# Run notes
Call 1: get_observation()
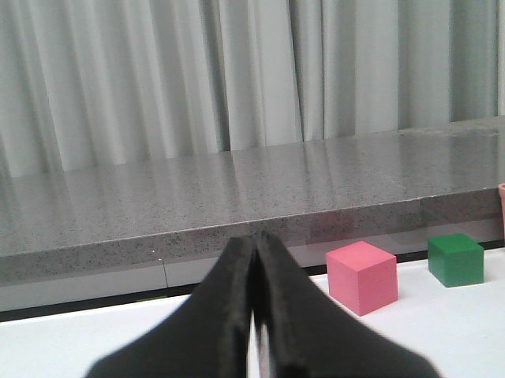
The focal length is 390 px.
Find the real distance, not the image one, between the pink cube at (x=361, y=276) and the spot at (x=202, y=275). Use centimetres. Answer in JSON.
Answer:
{"estimate_cm": 23}
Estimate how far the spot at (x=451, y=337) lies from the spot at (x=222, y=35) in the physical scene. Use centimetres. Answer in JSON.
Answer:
{"estimate_cm": 95}
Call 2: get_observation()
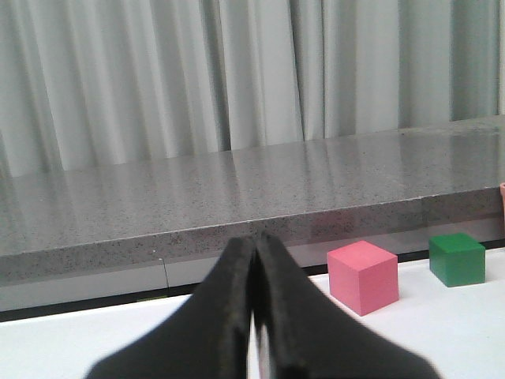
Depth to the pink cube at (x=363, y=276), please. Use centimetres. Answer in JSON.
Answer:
{"estimate_cm": 45}
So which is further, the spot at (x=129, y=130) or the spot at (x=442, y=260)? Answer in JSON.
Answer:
{"estimate": "spot at (x=129, y=130)"}
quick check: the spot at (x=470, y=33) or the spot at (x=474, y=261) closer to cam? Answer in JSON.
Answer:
{"estimate": "spot at (x=474, y=261)"}
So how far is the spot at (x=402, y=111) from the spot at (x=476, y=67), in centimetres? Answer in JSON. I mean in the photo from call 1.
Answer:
{"estimate_cm": 25}
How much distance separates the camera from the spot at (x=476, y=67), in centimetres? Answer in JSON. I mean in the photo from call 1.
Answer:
{"estimate_cm": 119}
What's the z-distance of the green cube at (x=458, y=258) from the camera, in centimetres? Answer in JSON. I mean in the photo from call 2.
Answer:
{"estimate_cm": 49}
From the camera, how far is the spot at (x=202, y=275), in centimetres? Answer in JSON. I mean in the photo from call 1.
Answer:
{"estimate_cm": 57}
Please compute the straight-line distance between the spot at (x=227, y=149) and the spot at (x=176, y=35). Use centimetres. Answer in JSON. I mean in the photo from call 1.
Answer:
{"estimate_cm": 37}
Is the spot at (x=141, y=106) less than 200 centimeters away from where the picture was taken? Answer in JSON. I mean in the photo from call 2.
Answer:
{"estimate": true}
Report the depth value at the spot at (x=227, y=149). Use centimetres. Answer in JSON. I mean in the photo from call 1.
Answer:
{"estimate_cm": 121}
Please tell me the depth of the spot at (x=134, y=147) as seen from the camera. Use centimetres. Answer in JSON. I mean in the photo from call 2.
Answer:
{"estimate_cm": 119}
